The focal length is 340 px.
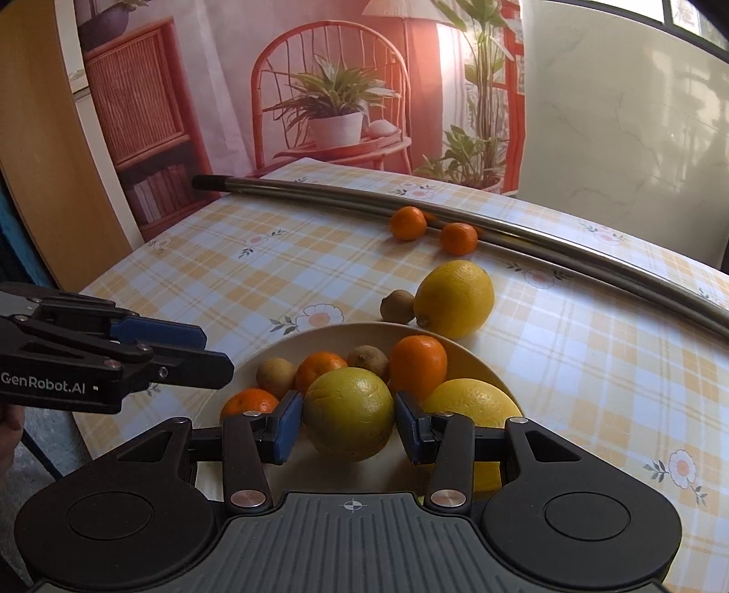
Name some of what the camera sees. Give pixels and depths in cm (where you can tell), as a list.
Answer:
- tablecloth (592, 365): 20.6 cm
- yellow-green citrus (349, 413): 12.9 cm
- bowl (474, 354)

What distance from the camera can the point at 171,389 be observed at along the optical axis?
242 mm

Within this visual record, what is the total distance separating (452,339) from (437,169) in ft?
2.821

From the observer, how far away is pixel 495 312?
0.862ft

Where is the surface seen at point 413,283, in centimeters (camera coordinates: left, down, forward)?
(-5.9, -3.1, 30.1)

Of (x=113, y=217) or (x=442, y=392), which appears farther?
(x=113, y=217)

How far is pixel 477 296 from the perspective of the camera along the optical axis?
0.707 feet

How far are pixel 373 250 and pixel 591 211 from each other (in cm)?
123.1

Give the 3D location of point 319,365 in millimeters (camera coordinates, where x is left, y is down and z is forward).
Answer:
(17, 27, 197)

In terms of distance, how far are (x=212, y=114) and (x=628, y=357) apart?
31.43 inches

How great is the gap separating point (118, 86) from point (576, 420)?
86.4 cm

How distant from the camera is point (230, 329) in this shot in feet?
0.938

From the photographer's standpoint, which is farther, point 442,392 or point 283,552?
point 442,392

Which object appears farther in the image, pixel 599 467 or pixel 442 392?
pixel 442 392

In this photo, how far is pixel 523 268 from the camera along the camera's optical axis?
0.981 ft

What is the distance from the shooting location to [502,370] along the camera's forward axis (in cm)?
21.9

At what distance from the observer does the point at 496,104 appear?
33.22 inches

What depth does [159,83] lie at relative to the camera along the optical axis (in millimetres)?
493
